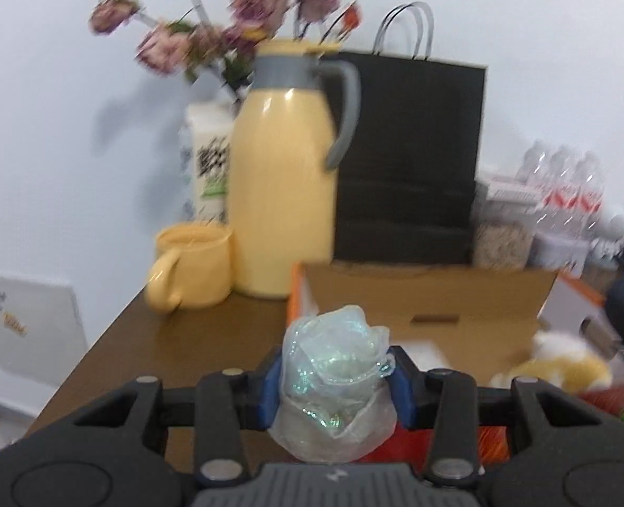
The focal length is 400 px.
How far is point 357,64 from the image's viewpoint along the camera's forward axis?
54.2 cm

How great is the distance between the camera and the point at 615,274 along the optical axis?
61.5cm

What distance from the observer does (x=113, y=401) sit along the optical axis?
8.4 centimetres

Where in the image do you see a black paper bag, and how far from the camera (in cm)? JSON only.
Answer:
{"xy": [410, 159], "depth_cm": 57.5}

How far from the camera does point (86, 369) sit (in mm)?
327

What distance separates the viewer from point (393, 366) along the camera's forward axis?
0.125m

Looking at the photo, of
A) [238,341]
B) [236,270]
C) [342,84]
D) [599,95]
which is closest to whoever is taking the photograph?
[238,341]

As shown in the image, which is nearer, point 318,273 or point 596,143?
point 318,273

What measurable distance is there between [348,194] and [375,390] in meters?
0.494

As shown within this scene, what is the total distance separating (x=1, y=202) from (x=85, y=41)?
17.53 inches

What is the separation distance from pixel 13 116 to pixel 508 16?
1.070m

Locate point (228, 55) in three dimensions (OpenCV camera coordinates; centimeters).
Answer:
(-12.9, -29.6, 53.2)

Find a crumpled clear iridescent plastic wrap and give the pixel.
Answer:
(336, 381)

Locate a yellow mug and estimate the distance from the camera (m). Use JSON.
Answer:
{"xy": [188, 269], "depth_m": 0.439}

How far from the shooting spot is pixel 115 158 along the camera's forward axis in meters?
0.709

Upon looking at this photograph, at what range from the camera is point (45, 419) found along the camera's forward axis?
0.841 feet

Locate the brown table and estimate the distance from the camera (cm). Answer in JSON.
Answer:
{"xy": [130, 355], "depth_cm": 35.9}

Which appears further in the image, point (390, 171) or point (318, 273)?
point (390, 171)

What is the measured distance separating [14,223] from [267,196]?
0.753 metres

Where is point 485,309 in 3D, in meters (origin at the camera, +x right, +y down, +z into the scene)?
(0.210, 0.068, 0.442)

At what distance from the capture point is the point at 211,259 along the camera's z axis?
45.0 cm

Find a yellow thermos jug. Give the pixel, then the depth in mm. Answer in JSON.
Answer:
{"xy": [284, 190], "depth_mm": 451}
